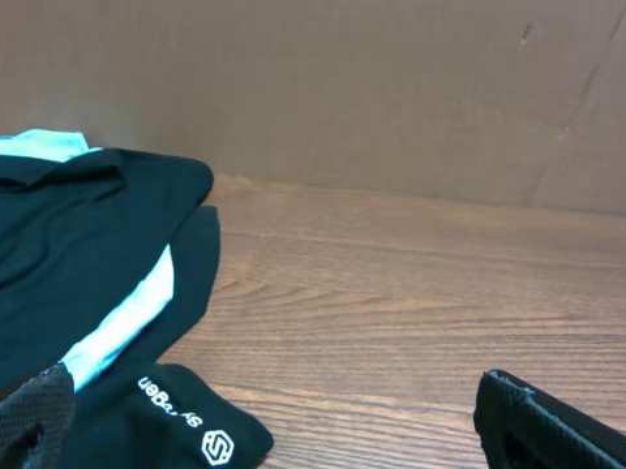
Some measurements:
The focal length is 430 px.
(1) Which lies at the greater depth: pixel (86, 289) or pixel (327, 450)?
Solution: pixel (86, 289)
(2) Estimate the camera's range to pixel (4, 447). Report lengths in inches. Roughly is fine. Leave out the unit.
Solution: 3
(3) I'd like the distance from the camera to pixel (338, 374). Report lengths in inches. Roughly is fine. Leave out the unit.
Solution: 12
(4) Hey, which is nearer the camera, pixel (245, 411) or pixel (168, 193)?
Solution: pixel (245, 411)
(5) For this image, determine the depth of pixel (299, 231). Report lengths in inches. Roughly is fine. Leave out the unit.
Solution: 19
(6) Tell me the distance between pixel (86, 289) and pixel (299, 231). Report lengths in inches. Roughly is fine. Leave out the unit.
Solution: 9
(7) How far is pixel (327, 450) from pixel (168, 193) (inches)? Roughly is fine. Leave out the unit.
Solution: 14
